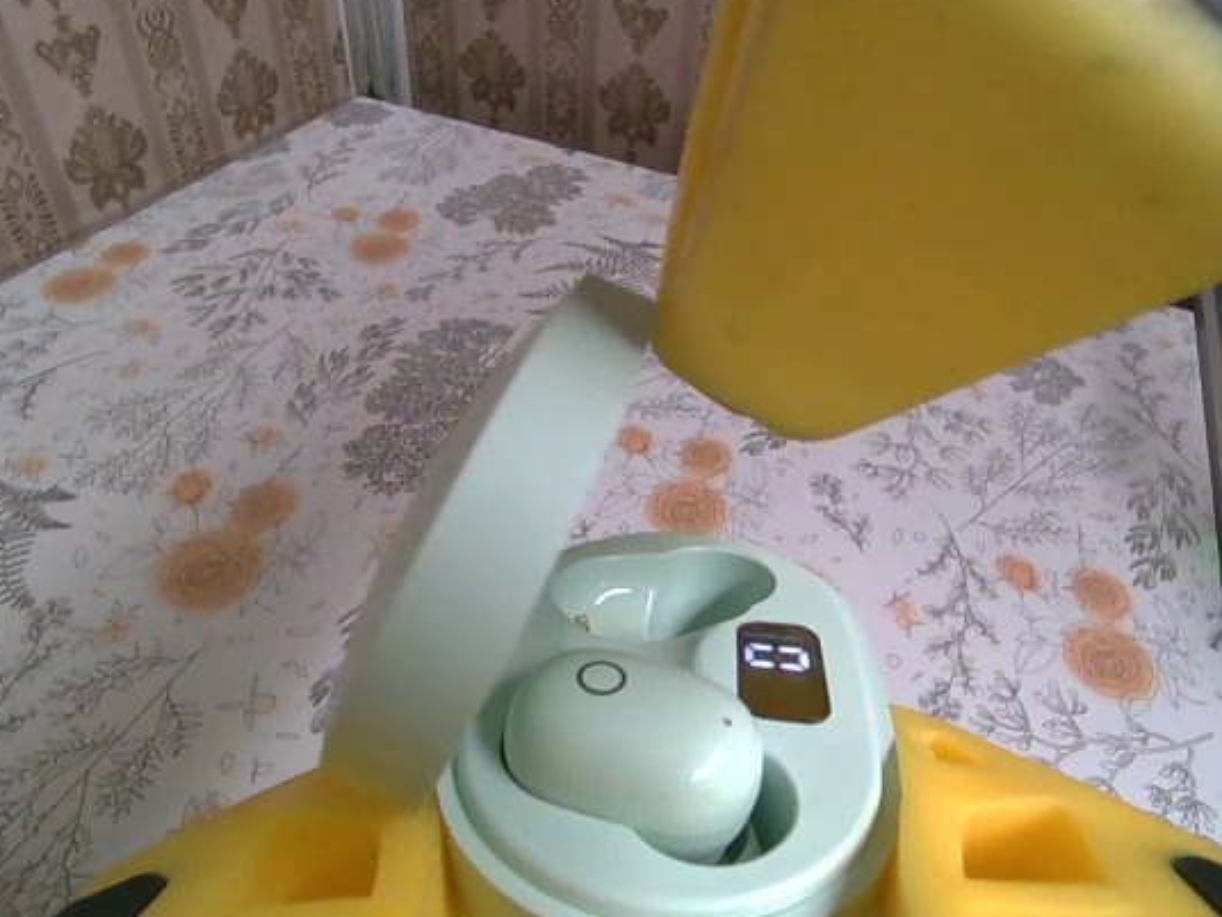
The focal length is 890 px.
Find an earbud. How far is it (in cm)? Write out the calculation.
Pixel: (632, 742)
Edge pixels: (515, 692), (756, 796)
Size in pixels = sqrt((756 - 515)^2 + (796 - 692)^2) = 262 px
Real size ≈ 2.2 cm
Distance = focal length * real size / size in pixels = 890 * 2.2 / 262 = 7.5 cm
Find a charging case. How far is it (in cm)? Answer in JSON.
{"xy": [482, 598], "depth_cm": 5.8}
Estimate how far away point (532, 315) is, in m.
0.558
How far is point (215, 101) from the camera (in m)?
0.695
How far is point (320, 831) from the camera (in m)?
0.069
